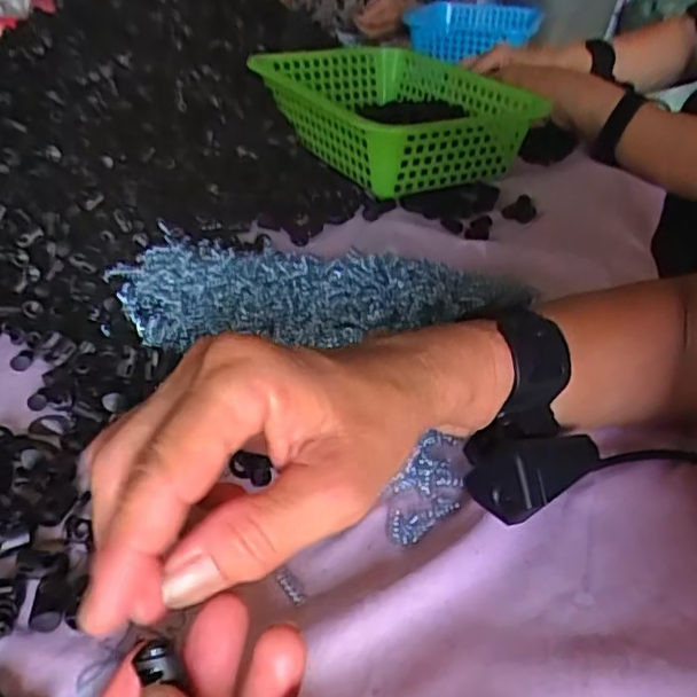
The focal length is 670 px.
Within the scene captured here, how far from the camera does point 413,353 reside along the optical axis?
26.4 centimetres

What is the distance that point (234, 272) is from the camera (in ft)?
1.417

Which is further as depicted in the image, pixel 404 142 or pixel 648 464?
pixel 404 142

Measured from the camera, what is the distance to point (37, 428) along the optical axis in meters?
0.369

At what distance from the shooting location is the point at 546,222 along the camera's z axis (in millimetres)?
614

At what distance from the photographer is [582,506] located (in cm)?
33.6

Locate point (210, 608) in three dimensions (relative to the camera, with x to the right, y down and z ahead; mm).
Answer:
(-43, 81, 210)

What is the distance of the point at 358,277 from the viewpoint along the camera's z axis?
1.493ft

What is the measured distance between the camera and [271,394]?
8.24 inches

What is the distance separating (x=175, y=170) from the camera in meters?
0.581

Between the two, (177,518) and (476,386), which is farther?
(476,386)

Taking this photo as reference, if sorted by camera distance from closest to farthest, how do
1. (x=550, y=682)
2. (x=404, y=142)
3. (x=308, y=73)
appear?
(x=550, y=682), (x=404, y=142), (x=308, y=73)

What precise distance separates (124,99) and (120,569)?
53.4 centimetres

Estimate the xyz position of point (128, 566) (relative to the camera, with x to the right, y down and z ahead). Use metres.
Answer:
(-0.062, 0.062, 0.189)

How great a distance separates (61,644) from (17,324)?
23.6 cm

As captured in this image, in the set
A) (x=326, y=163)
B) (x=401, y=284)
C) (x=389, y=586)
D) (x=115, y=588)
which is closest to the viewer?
(x=115, y=588)

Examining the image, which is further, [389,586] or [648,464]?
[648,464]

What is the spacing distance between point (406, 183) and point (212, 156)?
0.601 ft

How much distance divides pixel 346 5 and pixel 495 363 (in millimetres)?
1140

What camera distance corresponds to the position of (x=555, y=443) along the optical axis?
0.311 m

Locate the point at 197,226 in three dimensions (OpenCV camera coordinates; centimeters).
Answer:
(-12.3, -10.0, 54.9)

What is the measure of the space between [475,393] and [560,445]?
0.207 ft
